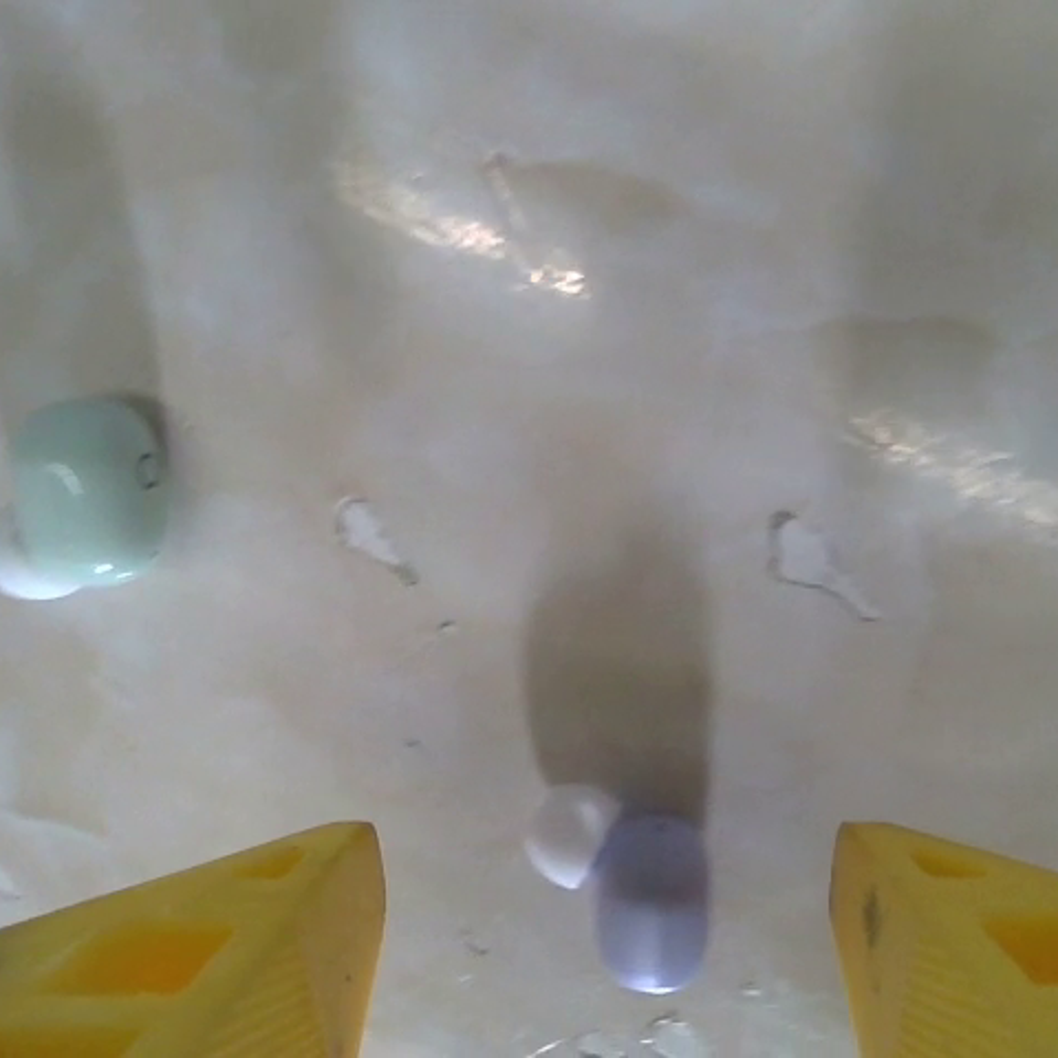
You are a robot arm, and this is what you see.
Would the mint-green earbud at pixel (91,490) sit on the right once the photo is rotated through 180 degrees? yes
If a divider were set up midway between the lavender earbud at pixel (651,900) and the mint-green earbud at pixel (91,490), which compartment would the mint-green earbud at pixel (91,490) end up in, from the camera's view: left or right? left
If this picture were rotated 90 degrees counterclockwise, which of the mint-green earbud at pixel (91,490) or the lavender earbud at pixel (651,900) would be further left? the mint-green earbud
